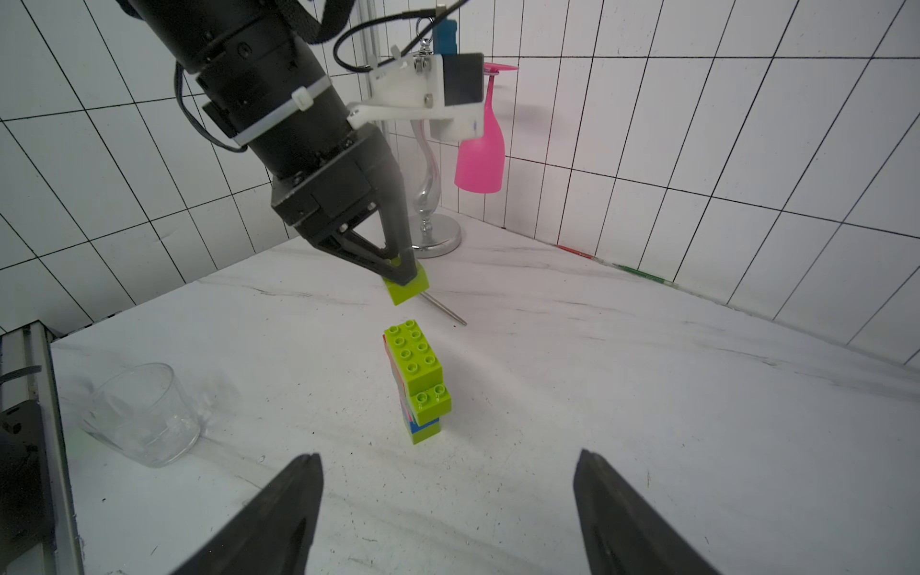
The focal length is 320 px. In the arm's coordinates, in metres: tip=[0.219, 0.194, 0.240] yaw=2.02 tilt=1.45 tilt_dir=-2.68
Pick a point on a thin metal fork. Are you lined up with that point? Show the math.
Thin metal fork: pixel (446, 310)
Where the gripper would land if lowered straight down: below the image
Error right in the image ≈ -0.016 m
Error up in the image ≈ 0.343 m
Image right, in the arm's axes = (cos(yaw), sin(yaw)) = (cos(2.02), sin(2.02)) = (-0.434, 0.901)
Image up, in the arm's axes = (-sin(yaw), cos(yaw)) = (-0.901, -0.434)
Move = error right × image right + error up × image up = -0.016 × (-0.434, 0.901) + 0.343 × (-0.901, -0.434) = (-0.302, -0.163) m
Target = tip + move = (0.219, 0.194) + (-0.302, -0.163) = (-0.083, 0.031) m
Length of the move = √((-0.302)² + (-0.163)²) = 0.343 m
Lined up (within 0.02 m)? 0.343 ≥ 0.02, so no
